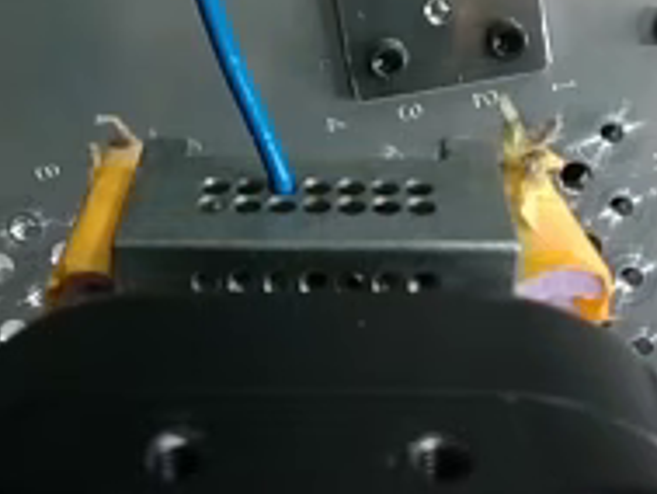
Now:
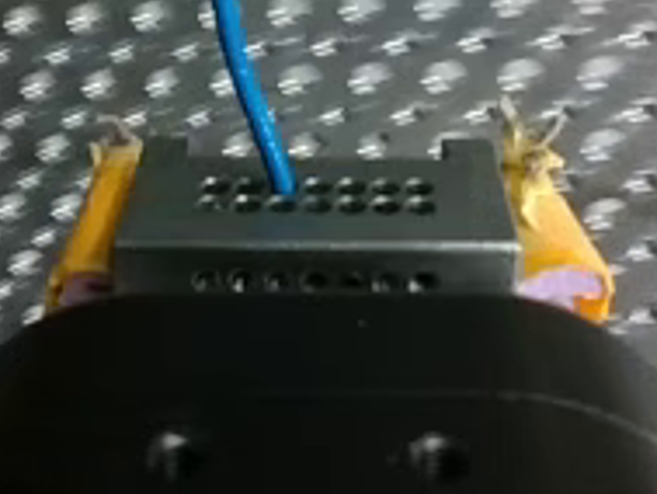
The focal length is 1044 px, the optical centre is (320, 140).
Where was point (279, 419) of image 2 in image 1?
on the gripper
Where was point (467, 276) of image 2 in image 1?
on the gripper
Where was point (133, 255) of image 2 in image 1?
on the gripper
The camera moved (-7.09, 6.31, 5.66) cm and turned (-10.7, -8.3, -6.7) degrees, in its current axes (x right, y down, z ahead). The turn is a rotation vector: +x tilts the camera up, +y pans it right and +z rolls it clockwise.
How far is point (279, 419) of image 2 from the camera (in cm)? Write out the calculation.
In image 1: it moves with the camera, so can't triangulate
Depth by eye ≈ 7.7 cm
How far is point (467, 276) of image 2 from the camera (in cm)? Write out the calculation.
In image 1: it moves with the camera, so can't triangulate
Depth by eye ≈ 10.7 cm
